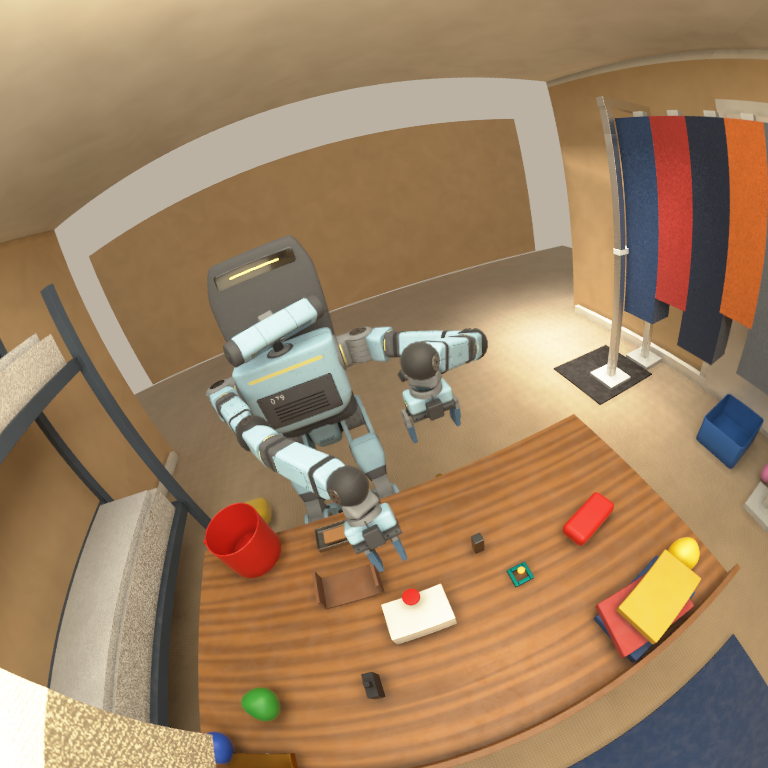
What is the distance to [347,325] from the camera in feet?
15.091

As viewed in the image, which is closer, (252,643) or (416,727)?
(416,727)

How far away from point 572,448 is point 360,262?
183.08 inches

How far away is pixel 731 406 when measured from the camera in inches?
58.74

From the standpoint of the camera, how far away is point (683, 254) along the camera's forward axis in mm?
1308

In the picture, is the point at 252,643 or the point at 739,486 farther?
the point at 739,486

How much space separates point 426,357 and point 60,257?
129.16 inches

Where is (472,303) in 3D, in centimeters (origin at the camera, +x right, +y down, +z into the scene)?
(116.1, -105.6, 418.6)

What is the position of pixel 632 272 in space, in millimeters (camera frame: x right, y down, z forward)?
(1737, -780, 1790)

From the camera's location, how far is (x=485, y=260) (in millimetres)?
5537

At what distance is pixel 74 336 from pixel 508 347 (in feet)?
11.159

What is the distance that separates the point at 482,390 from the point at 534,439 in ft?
5.026

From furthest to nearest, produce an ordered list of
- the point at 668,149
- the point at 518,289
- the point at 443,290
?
1. the point at 443,290
2. the point at 518,289
3. the point at 668,149

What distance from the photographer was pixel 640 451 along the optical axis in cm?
170.1

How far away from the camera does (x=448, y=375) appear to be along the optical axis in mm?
2983

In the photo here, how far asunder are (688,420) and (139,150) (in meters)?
4.302

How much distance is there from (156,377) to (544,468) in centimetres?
609.9

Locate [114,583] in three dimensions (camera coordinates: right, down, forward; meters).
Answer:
(-1.272, 0.942, 1.005)

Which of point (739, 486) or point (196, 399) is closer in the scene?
point (739, 486)

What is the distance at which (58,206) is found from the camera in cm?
134.2

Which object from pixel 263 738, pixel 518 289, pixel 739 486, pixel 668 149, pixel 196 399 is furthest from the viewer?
pixel 518 289

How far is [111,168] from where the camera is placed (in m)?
1.410

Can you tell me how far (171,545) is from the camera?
1476 millimetres
